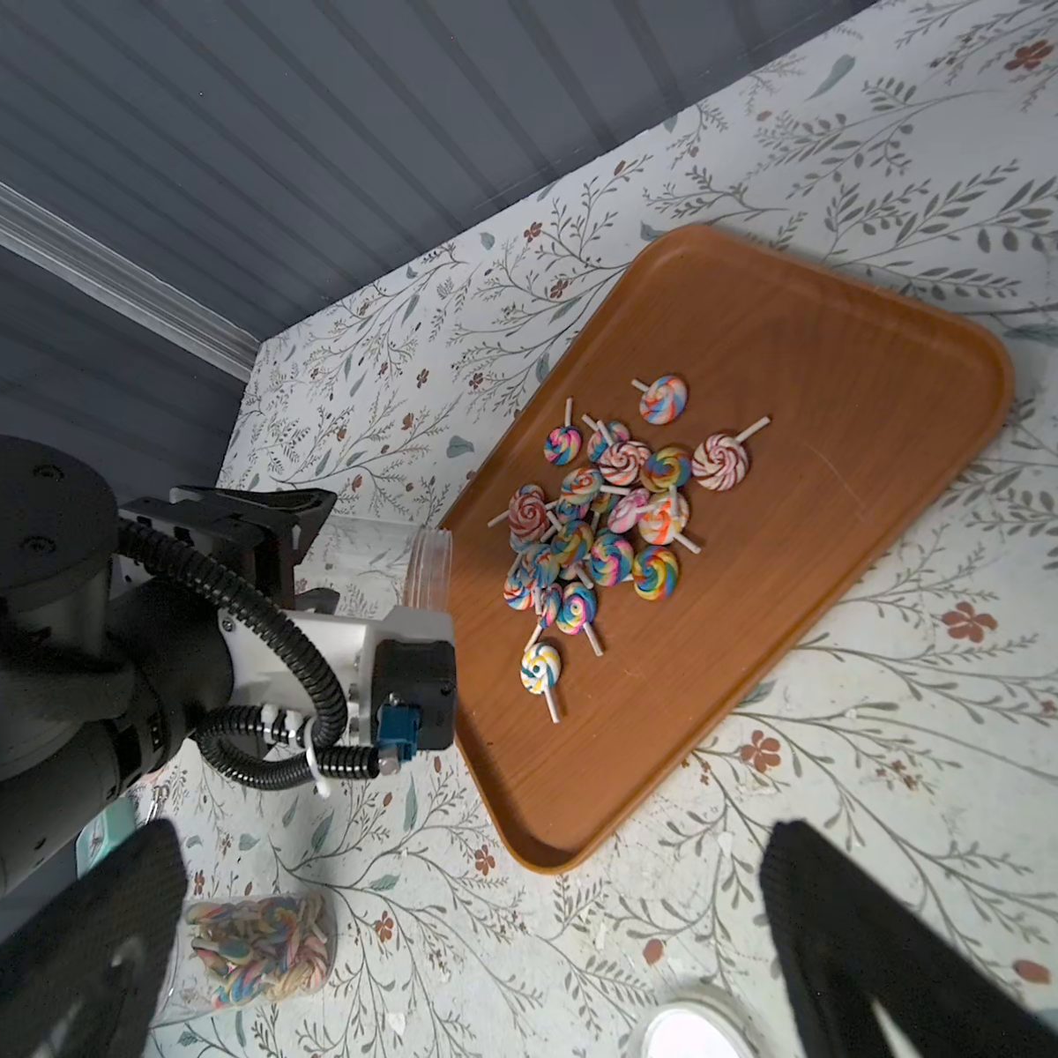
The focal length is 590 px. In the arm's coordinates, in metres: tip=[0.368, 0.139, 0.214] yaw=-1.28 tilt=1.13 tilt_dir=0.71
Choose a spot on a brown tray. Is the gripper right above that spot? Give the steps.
Brown tray: at (881, 383)
Going straight down, the gripper lands at: (822, 874)
Gap right in the picture ~ 0.072 m
Gap up in the picture ~ 0.178 m
Picture right, in the arm's axes = (cos(yaw), sin(yaw)) = (cos(-1.28), sin(-1.28)) = (0.287, -0.958)
Picture up, in the arm's axes = (-sin(yaw), cos(yaw)) = (0.958, 0.287)
Move = gap right * picture right + gap up * picture up = 0.072 * (0.287, -0.958) + 0.178 * (0.958, 0.287) = (0.191, -0.018) m
New position = tip + move = (0.368, 0.139) + (0.191, -0.018) = (0.559, 0.121) m
Length of the move = sqrt(0.191**2 + (-0.018)**2) = 0.192 m
Lined up (within 0.02 m)? 0.192 >= 0.02, so no
